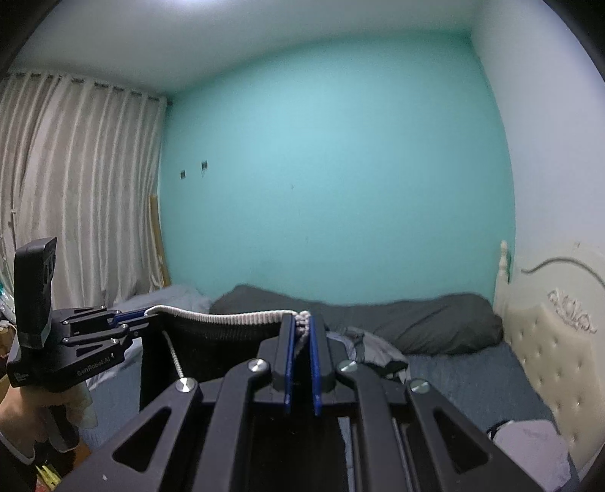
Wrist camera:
- So how far away from us is the grey duvet seen at (416,322) in this picture in centimetres?
- 109.7 cm from the camera.
- So how far away from us is the spot at pixel (475,337) in this picture in centimetres?
- 89.8 cm from the camera.
- So how far away from us is the spot at pixel (268,319) in this picture in centimetres?
- 14.2 cm from the camera.
- So how far away from us is the spot at pixel (386,399) in this picture in centimetres?
- 5.8 cm from the camera.
- So how far away from us is the spot at pixel (184,137) in this picture in centimetres?
- 186.0 cm from the camera.
- So how far away from us is the spot at pixel (426,294) in this picture in centimetres?
- 128.6 cm from the camera.
- how far away is the spot at pixel (117,275) from the camera in this shot
Measure in centimetres.
- Roughly 157.5 cm.
